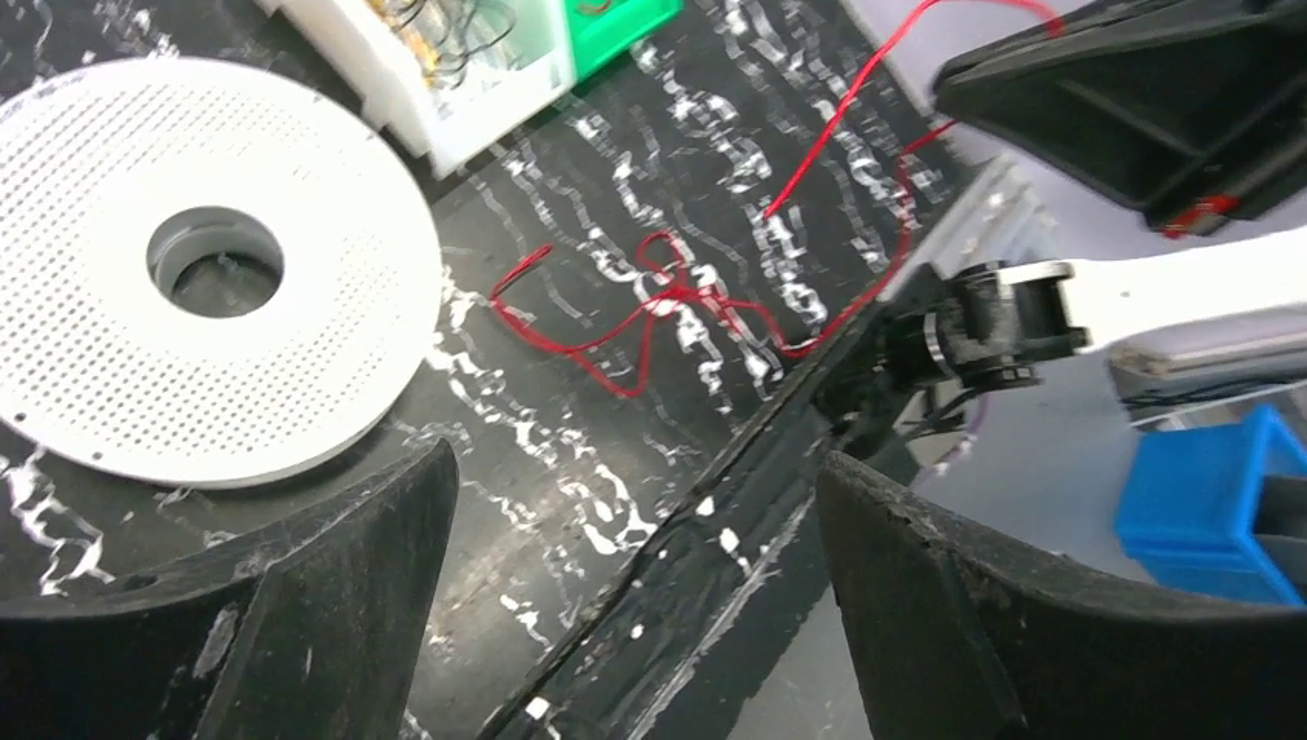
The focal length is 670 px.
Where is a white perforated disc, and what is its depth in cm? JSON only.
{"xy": [174, 396], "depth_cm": 28.4}
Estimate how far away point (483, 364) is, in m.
0.412
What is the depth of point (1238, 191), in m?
0.200
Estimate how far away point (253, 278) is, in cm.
36.4
